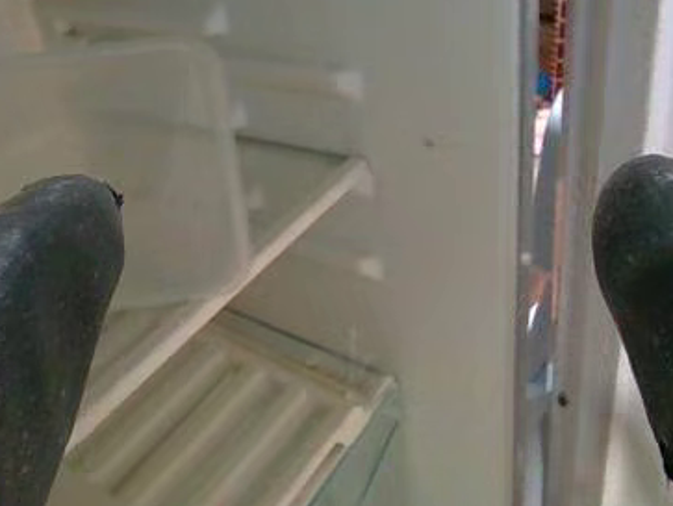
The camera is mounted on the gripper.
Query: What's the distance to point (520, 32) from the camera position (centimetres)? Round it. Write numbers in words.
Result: thirty-four centimetres
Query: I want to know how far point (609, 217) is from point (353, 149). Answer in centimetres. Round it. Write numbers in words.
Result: thirty-four centimetres
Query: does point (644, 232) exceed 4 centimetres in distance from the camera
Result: yep
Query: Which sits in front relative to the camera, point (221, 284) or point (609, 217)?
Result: point (609, 217)
